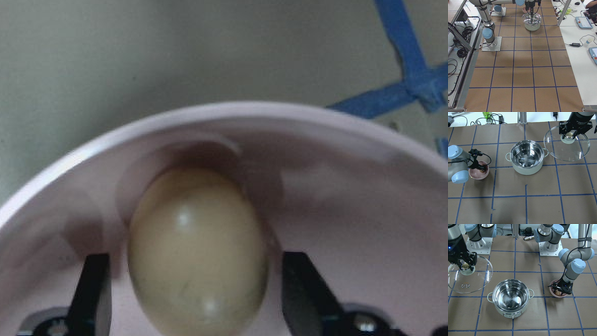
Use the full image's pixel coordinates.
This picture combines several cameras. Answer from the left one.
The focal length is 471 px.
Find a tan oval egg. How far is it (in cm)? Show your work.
Position in the image: (197, 261)
Edges: (128, 238), (267, 279)
Size in the image = sqrt((267 - 128)^2 + (279 - 238)^2) = 145 px
Actual size ≈ 4.5 cm
Distance = focal length * actual size / size in the image = 471 * 4.5 / 145 = 14.6 cm
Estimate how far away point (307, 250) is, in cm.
16.5
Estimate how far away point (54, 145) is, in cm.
17.1
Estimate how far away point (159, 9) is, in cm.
17.0
